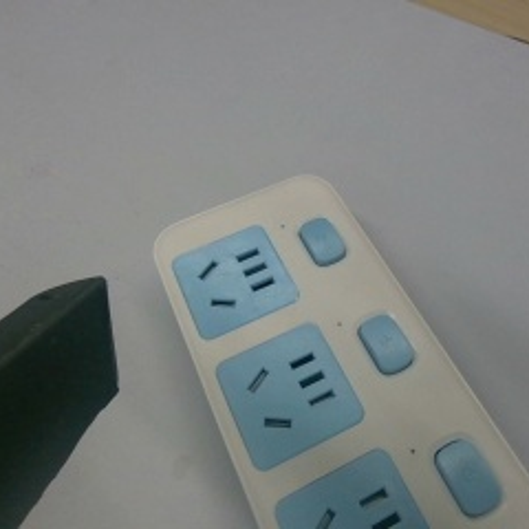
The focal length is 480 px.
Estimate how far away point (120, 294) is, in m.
0.19
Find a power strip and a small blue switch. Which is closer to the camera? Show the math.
Power strip: at (366, 446), depth ≈ 13.1 cm
Small blue switch: at (318, 234), depth ≈ 16.6 cm
Depths: 13.1 < 16.6
Closer to the camera: power strip
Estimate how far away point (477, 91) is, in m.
0.25
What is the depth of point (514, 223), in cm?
20.4
